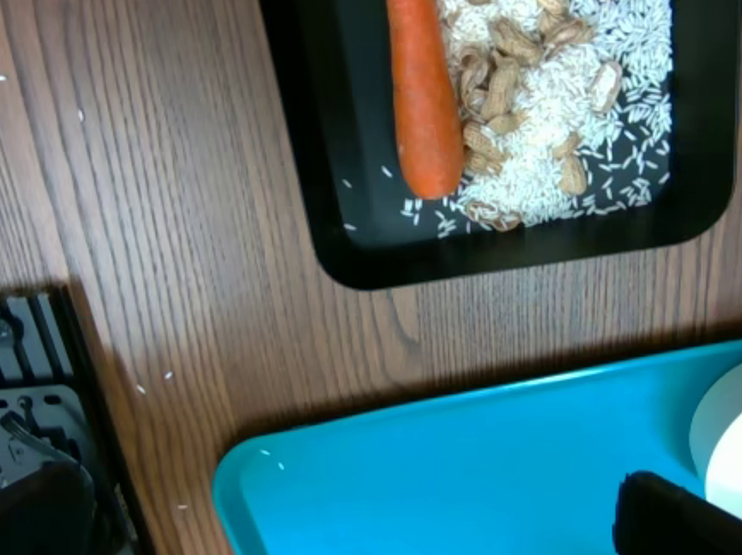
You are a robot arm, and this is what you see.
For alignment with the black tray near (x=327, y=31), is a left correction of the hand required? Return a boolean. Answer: true
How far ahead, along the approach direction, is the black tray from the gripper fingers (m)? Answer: 0.224
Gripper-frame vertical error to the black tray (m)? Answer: up: 0.070
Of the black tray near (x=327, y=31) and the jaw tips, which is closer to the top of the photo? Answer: the black tray near (x=327, y=31)
